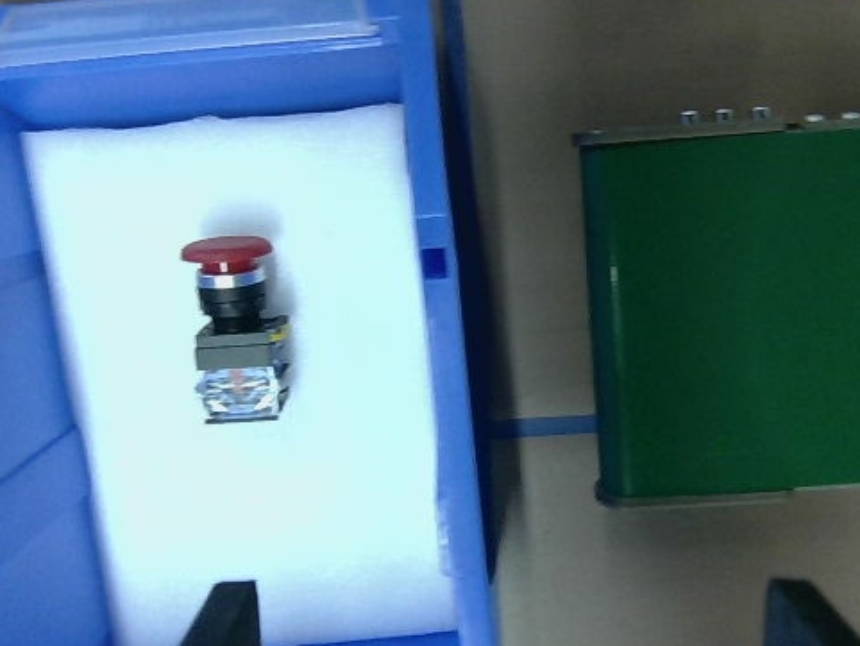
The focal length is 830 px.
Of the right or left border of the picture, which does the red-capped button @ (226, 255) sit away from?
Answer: Right.
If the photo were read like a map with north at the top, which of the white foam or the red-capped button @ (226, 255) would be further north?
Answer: The red-capped button.
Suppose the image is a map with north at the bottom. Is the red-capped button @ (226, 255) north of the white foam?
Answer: No.
